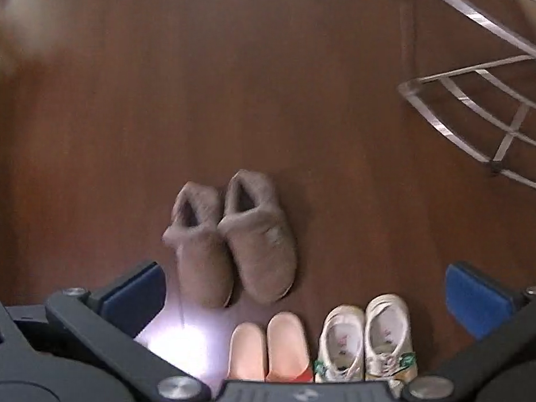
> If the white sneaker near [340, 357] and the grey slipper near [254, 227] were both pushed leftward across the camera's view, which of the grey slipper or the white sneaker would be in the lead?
the grey slipper
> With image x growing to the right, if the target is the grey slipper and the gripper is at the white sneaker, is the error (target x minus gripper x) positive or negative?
negative
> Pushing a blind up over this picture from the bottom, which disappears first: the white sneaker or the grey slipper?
the white sneaker
